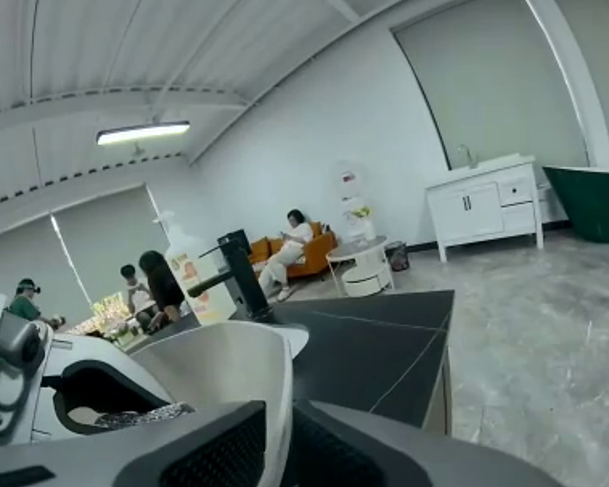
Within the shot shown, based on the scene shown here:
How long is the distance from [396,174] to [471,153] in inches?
33.85

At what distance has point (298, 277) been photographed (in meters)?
3.408

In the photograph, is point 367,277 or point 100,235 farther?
point 100,235

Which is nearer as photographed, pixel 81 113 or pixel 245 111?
pixel 81 113

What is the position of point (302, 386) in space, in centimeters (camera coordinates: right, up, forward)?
(0.1, -16.4, 25.0)

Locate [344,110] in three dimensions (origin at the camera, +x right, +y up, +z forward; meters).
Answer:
(0.505, 1.627, 2.854)

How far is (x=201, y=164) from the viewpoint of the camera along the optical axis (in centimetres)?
427.1

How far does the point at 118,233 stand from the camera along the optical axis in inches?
131.13

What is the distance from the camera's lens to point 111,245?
3.226 m

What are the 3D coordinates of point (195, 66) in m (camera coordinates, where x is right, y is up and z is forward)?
(-1.137, 2.007, 2.290)

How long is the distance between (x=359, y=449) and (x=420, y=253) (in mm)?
3020

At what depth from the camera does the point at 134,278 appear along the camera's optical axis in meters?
2.720

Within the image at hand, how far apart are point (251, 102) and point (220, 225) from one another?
2264mm

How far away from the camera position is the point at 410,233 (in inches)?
112.67

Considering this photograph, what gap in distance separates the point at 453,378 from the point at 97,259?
4.485 metres

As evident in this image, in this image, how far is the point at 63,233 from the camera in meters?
2.682

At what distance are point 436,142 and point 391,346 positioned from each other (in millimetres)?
2859

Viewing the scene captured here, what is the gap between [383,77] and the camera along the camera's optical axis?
253.5cm

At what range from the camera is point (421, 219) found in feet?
9.042

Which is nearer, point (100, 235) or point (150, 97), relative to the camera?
point (150, 97)

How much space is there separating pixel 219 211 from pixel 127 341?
125.28 inches

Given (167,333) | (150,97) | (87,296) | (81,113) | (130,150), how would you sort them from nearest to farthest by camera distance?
(167,333), (81,113), (150,97), (87,296), (130,150)

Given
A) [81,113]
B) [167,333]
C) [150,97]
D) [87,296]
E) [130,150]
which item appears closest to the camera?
[167,333]
